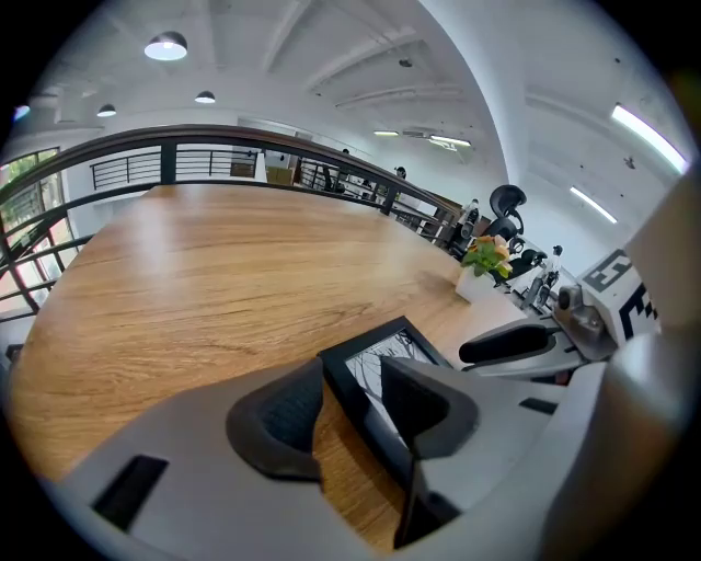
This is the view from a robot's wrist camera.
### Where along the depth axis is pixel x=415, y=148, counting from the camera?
Close to 4205 millimetres.

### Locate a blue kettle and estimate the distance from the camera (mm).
There isn't a blue kettle in this view.

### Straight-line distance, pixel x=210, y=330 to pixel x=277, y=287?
I'd say 81 millimetres.

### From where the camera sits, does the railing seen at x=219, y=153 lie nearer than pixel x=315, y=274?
Nope.

